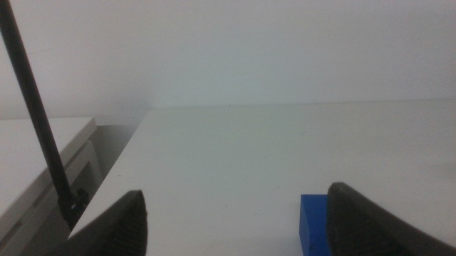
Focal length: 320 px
> Along the direction of approach, how far does the thin dark rod lie ahead of the tips? Round it.
29 cm
> Does the end effector need a leftward or rightward shift to align with the thin dark rod?
left
> by how far is the thin dark rod above or below the gripper axis in the wrist cam image
Round it.
up: 4 cm
